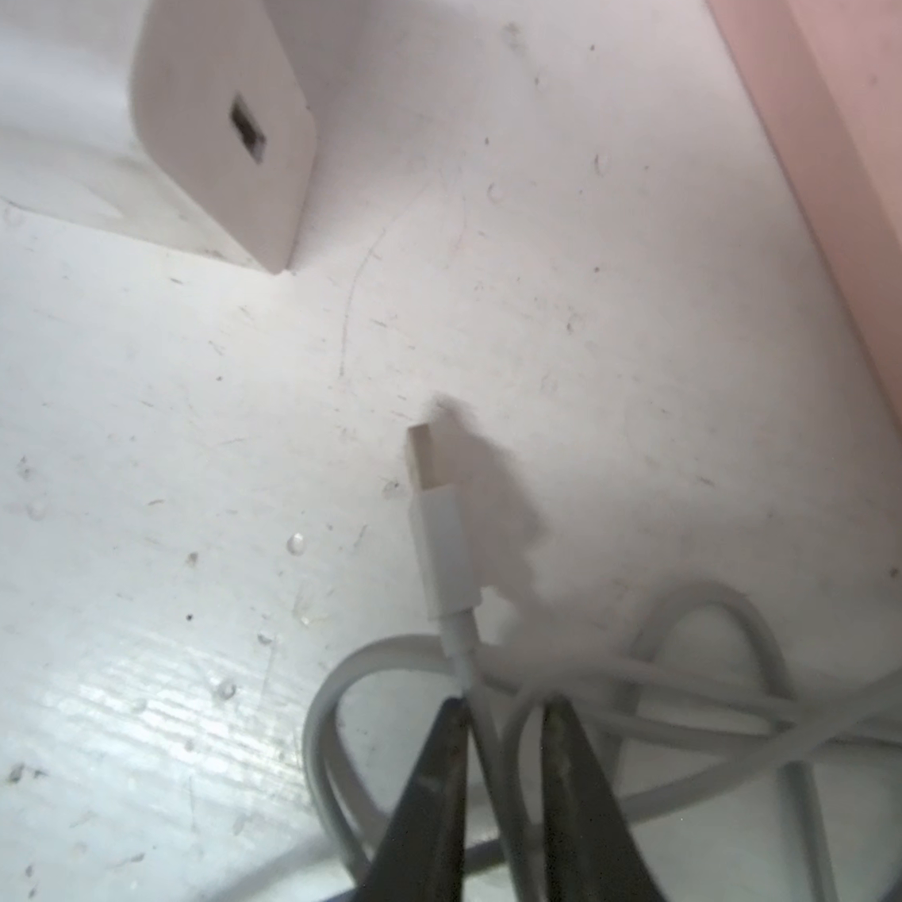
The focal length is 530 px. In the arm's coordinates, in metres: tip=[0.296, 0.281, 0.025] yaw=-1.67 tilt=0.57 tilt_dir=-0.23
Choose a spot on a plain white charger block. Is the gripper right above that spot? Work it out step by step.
Plain white charger block: pixel (94, 80)
Going straight down, the gripper lands at: (500, 699)
Error right in the image ≈ -0.049 m
Error up in the image ≈ 0.082 m
Image right, in the arm's axes = (cos(yaw), sin(yaw)) = (cos(-1.67), sin(-1.67)) = (-0.099, -0.995)
Image up, in the arm's axes = (-sin(yaw), cos(yaw)) = (0.995, -0.099)
Move = error right × image right + error up × image up = -0.049 × (-0.099, -0.995) + 0.082 × (0.995, -0.099) = (0.086, 0.041) m
Target = tip + move = (0.296, 0.281) + (0.086, 0.041) = (0.382, 0.322) m
Length of the move = √(0.086² + 0.041²) = 0.095 m
Lined up (within 0.02 m)? 0.095 ≥ 0.02, so no
